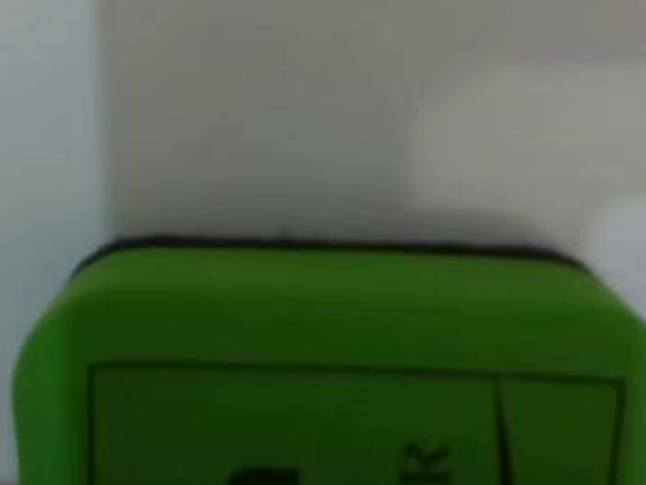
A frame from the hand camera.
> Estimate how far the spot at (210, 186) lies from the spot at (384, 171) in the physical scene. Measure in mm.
Best guess: 16 millimetres.
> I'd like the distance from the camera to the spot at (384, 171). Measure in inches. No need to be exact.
Maybe 4 inches.
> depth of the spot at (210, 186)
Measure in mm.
Its depth is about 104 millimetres.
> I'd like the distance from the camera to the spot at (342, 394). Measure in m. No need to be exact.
Approximately 0.09 metres.
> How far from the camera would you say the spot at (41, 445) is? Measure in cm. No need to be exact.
About 9 centimetres from the camera.
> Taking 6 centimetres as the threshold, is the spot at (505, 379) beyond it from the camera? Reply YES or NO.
YES
